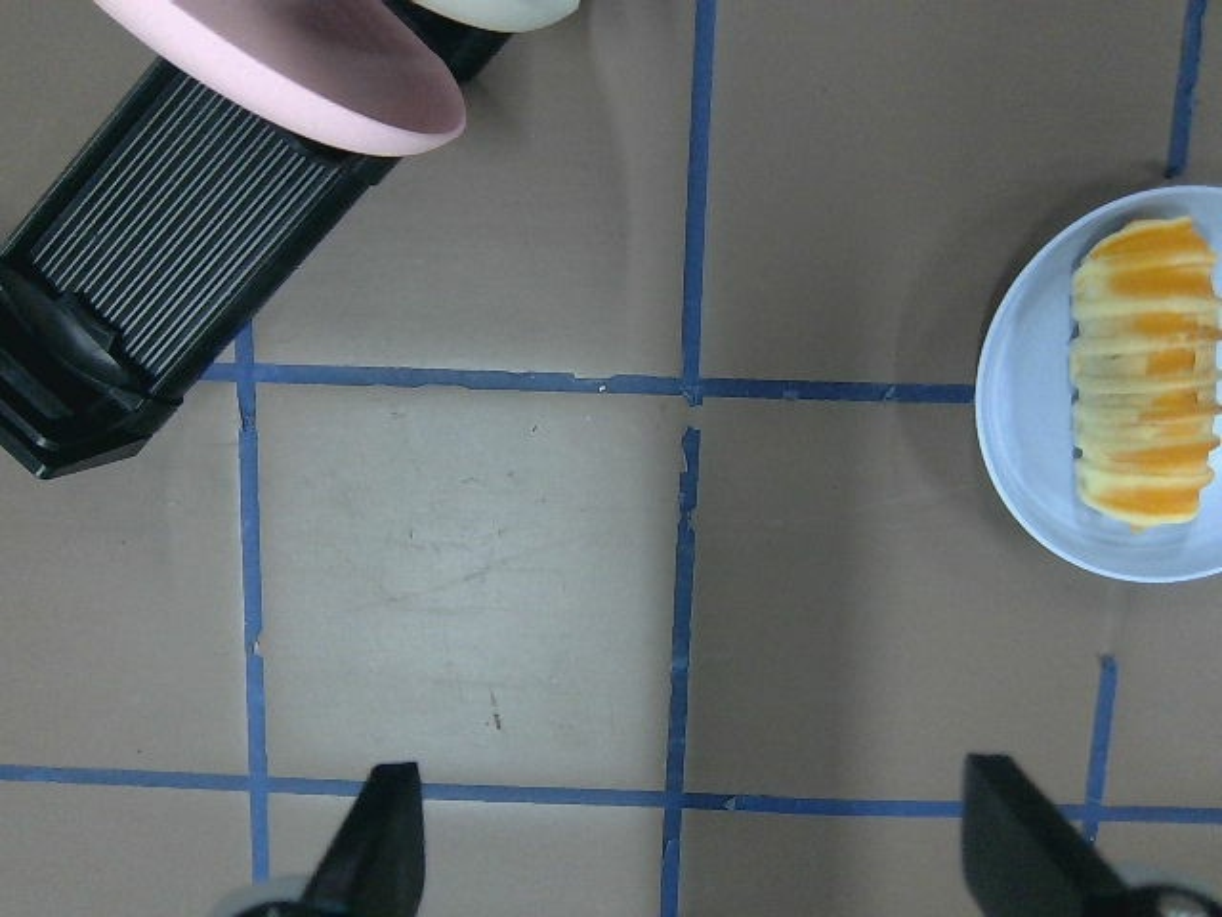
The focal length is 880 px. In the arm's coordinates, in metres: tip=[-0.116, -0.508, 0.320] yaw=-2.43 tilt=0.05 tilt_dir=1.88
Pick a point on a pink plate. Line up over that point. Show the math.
Pink plate: pixel (289, 58)
Spot straight below the gripper: (650, 475)
Error right in the image ≈ -0.128 m
Error up in the image ≈ 0.176 m
Image right, in the arm's axes = (cos(yaw), sin(yaw)) = (cos(-2.43), sin(-2.43)) = (-0.757, -0.653)
Image up, in the arm's axes = (-sin(yaw), cos(yaw)) = (0.653, -0.757)
Move = error right * image right + error up * image up = -0.128 * (-0.757, -0.653) + 0.176 * (0.653, -0.757) = (0.212, -0.050) m
Goal = tip + move = (-0.116, -0.508) + (0.212, -0.050) = (0.096, -0.558) m
Distance to move = sqrt(0.212^2 + (-0.050)^2) = 0.218 m
Lined up already (within 0.02 m)? 0.218 >= 0.02, so no
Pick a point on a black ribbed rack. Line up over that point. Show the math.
Black ribbed rack: pixel (174, 251)
Spot straight below the gripper: (650, 475)
Error right in the image ≈ -0.239 m
Error up in the image ≈ 0.121 m
Image right, in the arm's axes = (cos(yaw), sin(yaw)) = (cos(-2.43), sin(-2.43)) = (-0.757, -0.653)
Image up, in the arm's axes = (-sin(yaw), cos(yaw)) = (0.653, -0.757)
Move = error right * image right + error up * image up = -0.239 * (-0.757, -0.653) + 0.121 * (0.653, -0.757) = (0.260, 0.064) m
Goal = tip + move = (-0.116, -0.508) + (0.260, 0.064) = (0.144, -0.444) m
Distance to move = sqrt(0.260^2 + 0.064^2) = 0.268 m
Lined up already (within 0.02 m)? 0.268 >= 0.02, so no
